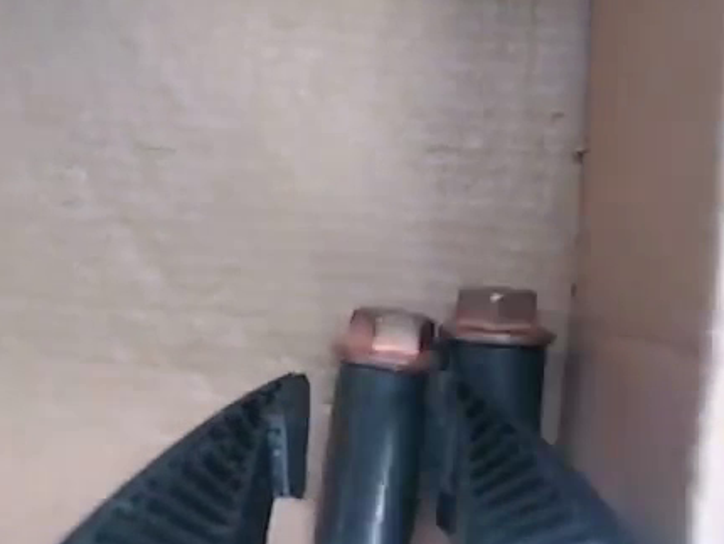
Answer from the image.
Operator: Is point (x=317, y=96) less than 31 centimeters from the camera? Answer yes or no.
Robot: Yes
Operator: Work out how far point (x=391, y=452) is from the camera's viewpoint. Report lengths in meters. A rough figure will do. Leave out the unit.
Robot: 0.13
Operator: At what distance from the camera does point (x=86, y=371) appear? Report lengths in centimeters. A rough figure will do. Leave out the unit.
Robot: 15
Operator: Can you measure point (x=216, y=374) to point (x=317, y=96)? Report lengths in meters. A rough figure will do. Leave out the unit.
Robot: 0.06
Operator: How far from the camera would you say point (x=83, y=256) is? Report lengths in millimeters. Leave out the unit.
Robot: 154
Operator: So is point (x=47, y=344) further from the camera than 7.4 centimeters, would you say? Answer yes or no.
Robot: Yes
